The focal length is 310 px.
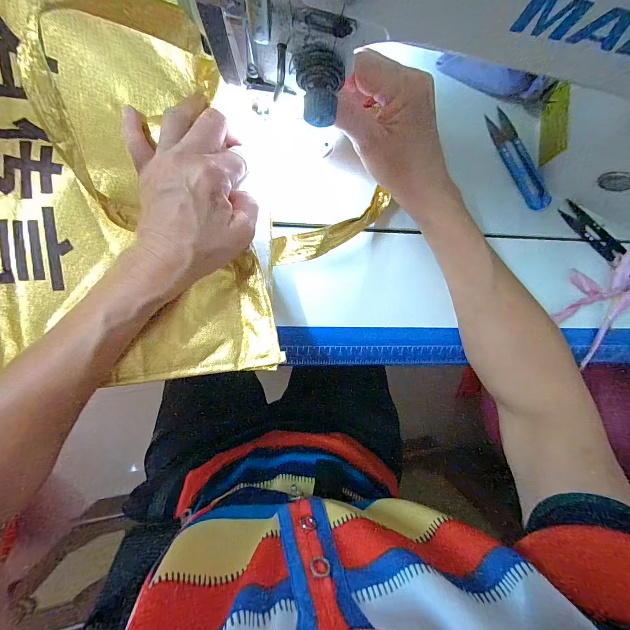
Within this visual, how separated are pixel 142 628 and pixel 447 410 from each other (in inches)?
15.57

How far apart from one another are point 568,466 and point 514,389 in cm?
6.3

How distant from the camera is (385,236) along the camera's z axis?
0.921 ft

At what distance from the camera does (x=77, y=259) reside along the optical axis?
238 mm

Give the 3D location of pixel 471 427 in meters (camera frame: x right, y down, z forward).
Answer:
(0.211, 0.152, 0.419)

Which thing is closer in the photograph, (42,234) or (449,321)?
(42,234)

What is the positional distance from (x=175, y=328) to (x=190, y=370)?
0.116 feet

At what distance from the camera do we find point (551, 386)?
246 mm

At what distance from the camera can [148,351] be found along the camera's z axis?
0.25 m

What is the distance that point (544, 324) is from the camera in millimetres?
248

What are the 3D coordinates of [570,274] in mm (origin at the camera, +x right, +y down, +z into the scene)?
(251, -40, 300)

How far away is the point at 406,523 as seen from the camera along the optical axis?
0.27m

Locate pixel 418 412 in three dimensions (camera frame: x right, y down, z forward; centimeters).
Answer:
(15.9, 14.9, 47.5)

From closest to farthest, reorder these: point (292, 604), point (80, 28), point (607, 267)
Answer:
point (292, 604) < point (80, 28) < point (607, 267)

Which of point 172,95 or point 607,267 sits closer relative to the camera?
point 172,95

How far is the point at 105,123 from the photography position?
24.0 cm

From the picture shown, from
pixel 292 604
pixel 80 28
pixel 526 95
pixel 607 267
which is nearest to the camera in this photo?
pixel 292 604

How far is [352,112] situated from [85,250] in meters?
0.22

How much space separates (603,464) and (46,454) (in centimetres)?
39.0

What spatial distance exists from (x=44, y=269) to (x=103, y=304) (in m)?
0.07

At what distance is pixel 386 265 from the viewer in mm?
282

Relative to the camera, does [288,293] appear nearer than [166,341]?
No

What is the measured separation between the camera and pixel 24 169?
22.9cm
